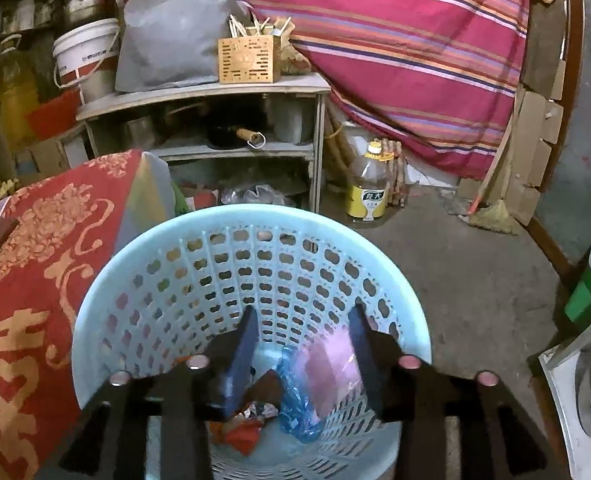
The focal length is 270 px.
real distance pixel <405, 216> to pixel <515, 147> (inches): 29.7
depth at pixel <288, 226> (inches): 10.2
distance from camera to pixel <143, 201> (inches): 14.4
depth reading for pixel <405, 216> (inches): 44.9
